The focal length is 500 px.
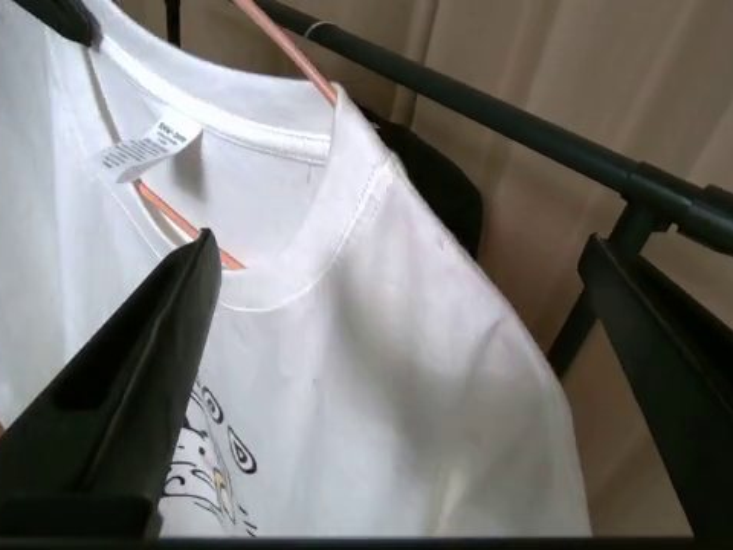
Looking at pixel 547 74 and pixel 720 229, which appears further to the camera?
pixel 547 74

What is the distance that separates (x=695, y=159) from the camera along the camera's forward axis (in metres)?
0.539

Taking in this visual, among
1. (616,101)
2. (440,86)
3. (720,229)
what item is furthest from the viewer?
(616,101)

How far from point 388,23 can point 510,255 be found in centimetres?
42.8

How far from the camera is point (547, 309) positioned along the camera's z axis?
0.750m

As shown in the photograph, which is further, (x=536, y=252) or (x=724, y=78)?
(x=536, y=252)

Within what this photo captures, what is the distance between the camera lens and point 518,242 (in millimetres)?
750

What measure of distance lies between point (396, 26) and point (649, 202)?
604 millimetres

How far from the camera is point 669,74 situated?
21.26 inches

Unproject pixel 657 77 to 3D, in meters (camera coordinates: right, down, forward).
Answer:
(0.329, -0.224, 0.550)

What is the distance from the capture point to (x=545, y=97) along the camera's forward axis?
645 millimetres

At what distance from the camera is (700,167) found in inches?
21.17

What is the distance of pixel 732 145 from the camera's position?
51.0cm

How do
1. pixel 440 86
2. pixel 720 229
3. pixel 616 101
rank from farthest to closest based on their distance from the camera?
pixel 616 101 → pixel 440 86 → pixel 720 229

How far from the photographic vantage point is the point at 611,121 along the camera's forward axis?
599 millimetres

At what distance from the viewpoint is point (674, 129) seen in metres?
0.550

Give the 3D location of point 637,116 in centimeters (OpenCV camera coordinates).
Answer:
(32.2, -18.8, 57.8)

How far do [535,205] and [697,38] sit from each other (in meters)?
0.268

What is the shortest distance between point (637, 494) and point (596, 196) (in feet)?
1.492

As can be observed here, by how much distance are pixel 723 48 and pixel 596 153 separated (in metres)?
0.298

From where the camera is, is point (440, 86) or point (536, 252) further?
point (536, 252)

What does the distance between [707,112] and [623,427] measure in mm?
443

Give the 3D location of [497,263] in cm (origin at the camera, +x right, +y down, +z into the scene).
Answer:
(21.0, -1.8, 78.9)
